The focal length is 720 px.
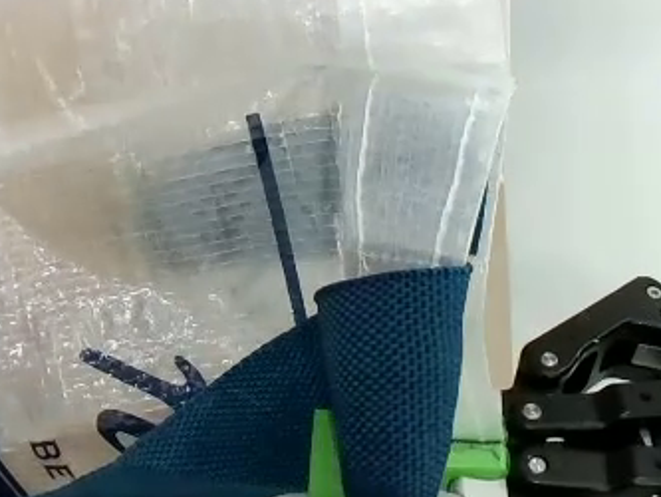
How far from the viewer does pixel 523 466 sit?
0.160m

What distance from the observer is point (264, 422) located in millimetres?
130

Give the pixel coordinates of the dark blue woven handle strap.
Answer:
(362, 416)

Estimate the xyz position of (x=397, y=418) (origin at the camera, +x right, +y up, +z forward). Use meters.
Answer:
(0.011, -0.027, 0.112)

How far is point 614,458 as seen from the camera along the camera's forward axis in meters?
0.154

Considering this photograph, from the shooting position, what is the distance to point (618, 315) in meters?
0.195

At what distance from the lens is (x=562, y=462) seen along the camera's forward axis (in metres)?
0.163

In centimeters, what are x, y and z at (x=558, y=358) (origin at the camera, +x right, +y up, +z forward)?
(6.0, -2.9, 18.3)

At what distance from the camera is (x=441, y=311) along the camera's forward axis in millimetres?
112

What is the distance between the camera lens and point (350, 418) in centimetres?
11.3

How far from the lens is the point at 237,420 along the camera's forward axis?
13.1 centimetres
